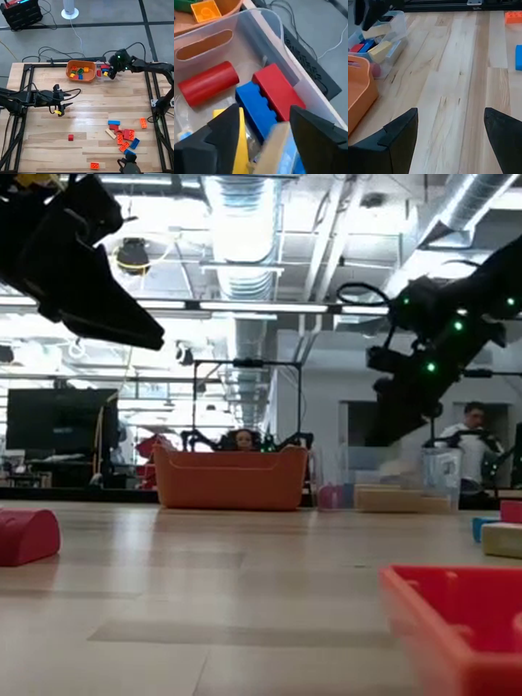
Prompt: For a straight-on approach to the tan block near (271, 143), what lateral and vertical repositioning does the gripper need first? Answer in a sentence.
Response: Aligning the claw with the tan block near (271, 143) in the gripper's own frame takes 0.7 cm to the right and 3.6 cm down.

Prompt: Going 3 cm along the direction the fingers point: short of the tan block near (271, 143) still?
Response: nope

